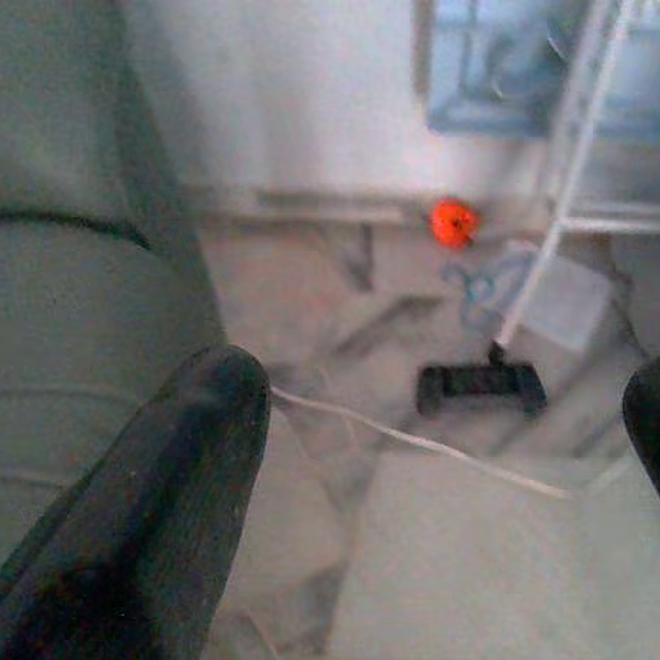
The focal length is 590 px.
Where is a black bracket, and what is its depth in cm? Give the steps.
Position in the image: (480, 386)
Opposite edges: (417, 378), (539, 378)
Span in the image = 539 - 417 = 122 px
Real span ≈ 19.7 cm
Depth = focal length × real span / span in the image = 590 × 19.7 / 122 = 95.3 cm
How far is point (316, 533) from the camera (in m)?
0.838
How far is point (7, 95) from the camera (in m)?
0.506
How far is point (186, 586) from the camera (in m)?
0.068
